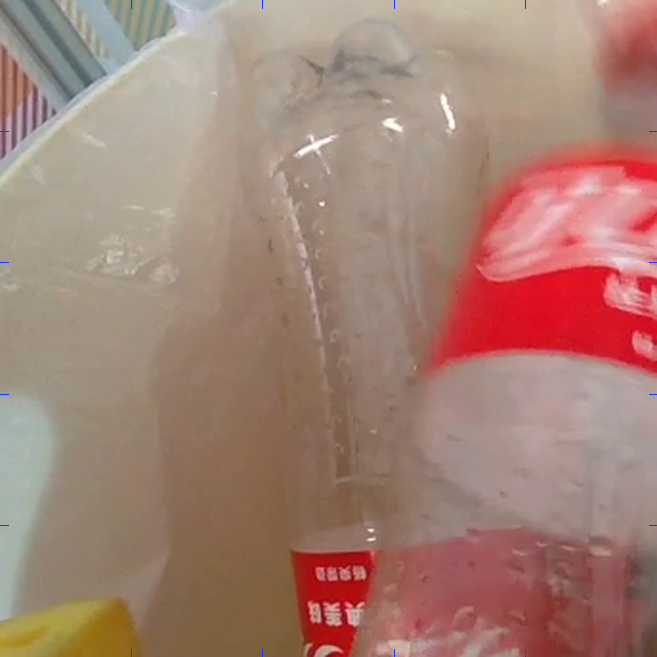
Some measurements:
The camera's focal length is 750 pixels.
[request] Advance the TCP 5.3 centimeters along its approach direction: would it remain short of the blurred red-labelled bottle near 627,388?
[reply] no
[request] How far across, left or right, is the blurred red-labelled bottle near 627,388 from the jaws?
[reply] right: 2.6 centimeters
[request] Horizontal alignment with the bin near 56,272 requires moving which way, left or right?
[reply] left
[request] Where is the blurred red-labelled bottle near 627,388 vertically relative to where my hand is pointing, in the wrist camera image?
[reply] up: 2.2 centimeters
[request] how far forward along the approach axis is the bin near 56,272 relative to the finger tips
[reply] 8.9 centimeters
